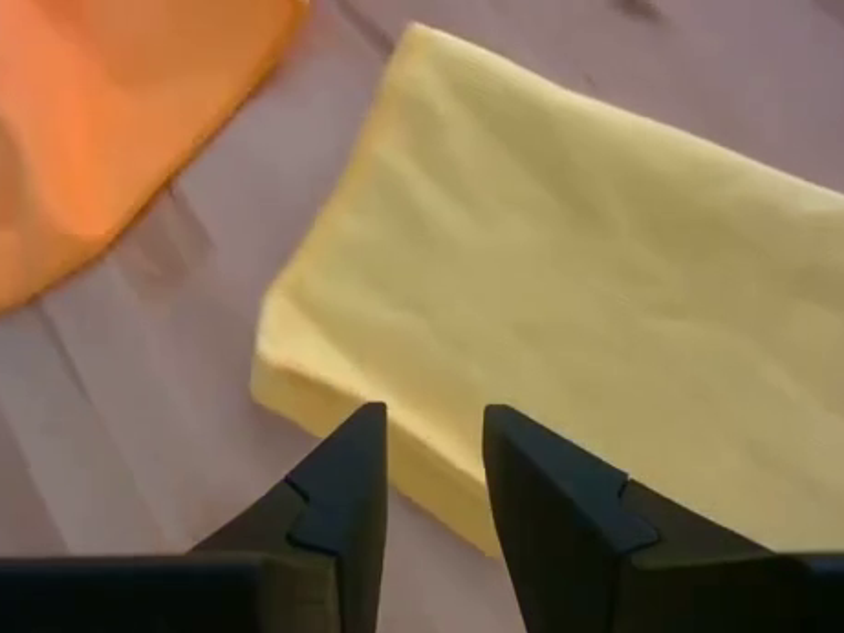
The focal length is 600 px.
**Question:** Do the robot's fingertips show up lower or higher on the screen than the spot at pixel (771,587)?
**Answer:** higher

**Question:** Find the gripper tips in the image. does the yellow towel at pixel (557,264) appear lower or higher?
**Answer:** higher

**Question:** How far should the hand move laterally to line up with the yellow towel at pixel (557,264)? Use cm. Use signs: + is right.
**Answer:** +4.3

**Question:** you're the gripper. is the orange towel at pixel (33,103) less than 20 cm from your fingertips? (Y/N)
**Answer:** N

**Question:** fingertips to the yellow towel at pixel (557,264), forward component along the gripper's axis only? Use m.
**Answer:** 0.096

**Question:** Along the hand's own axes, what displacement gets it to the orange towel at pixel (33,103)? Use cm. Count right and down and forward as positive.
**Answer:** -17.5, -5.7, +19.0

